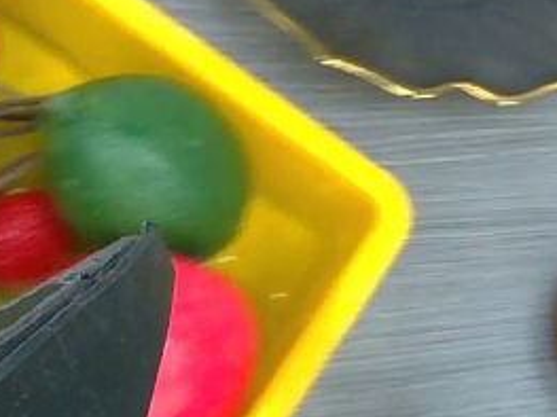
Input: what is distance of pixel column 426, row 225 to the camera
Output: 375 mm
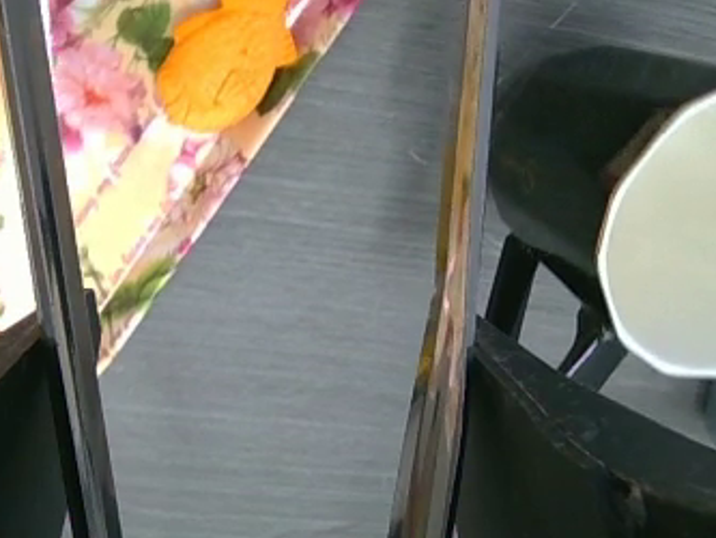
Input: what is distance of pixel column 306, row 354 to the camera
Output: 336 mm
